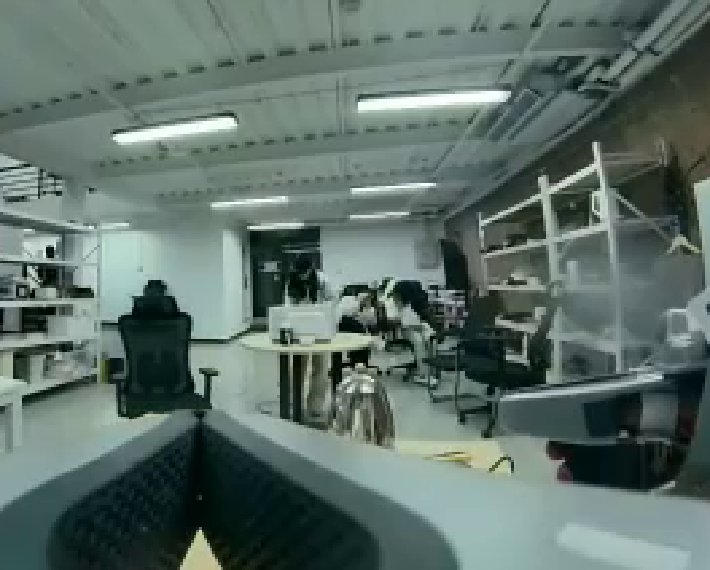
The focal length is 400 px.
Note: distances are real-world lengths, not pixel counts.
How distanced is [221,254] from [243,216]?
602 mm

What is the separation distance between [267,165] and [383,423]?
441.1cm

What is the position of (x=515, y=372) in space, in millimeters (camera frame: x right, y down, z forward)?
(1206, 654, 3210)

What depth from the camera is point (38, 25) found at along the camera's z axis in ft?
5.421

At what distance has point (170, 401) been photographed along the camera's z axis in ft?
7.606

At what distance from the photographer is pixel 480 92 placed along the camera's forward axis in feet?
9.800

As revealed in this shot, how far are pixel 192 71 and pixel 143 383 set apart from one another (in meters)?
2.366

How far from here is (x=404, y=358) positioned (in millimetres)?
5754

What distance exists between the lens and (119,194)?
448.3 cm

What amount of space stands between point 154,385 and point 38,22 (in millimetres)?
2533

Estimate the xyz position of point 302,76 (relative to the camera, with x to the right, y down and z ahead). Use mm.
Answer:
(-299, -1484, 2685)

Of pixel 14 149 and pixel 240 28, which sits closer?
pixel 240 28

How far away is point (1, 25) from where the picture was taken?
4.959 ft

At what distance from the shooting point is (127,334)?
7.706ft

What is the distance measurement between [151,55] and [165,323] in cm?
196.0

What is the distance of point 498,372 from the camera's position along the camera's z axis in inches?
126.66

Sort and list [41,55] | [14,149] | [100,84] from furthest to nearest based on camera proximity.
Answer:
[14,149] → [100,84] → [41,55]

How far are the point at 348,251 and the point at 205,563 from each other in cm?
510.2

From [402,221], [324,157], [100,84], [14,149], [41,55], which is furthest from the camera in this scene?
[402,221]

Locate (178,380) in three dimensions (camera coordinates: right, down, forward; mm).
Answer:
(-1102, 663, 2480)

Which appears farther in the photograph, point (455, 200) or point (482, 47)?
point (455, 200)

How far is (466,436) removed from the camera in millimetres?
3134
